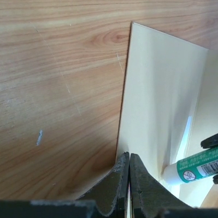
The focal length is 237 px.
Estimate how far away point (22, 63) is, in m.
0.09
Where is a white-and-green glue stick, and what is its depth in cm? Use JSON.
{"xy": [215, 160], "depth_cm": 16.4}
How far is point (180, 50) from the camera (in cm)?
17.4
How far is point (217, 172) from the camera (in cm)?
16.8
